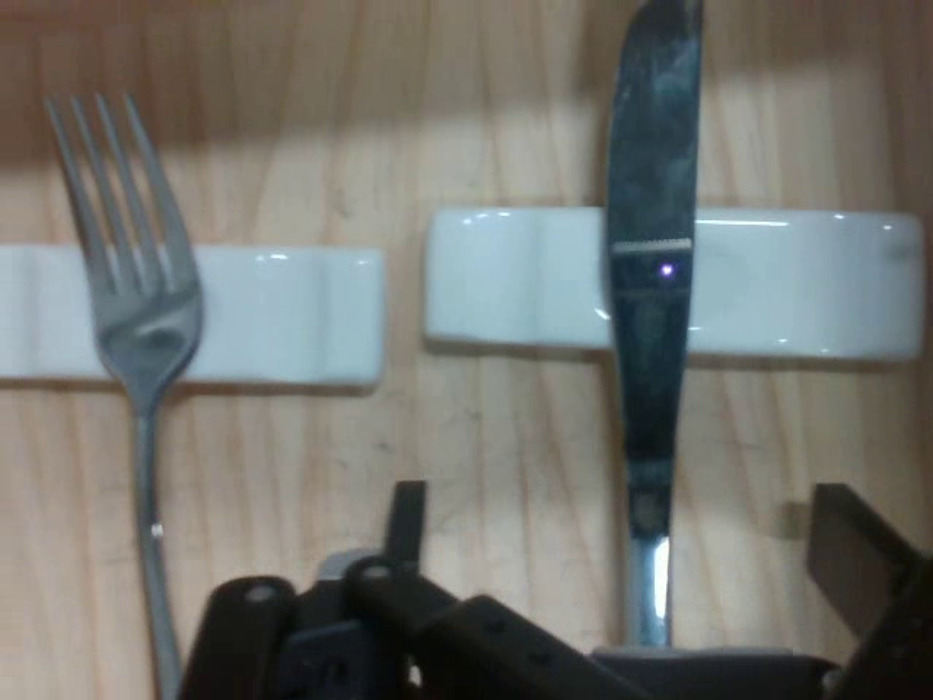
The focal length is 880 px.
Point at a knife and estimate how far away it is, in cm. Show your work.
Position in the image: (650, 277)
Opposite edges: (611, 320), (688, 323)
Size in the image = √((688 − 611)² + (323 − 320)²) = 77 px
Physical size ≈ 1.8 cm
Depth = focal length × physical size ÷ size in the image = 880 × 1.8 ÷ 77 = 20.6 cm
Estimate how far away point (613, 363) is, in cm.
22.3
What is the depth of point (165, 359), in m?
0.226
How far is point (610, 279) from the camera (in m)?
0.215
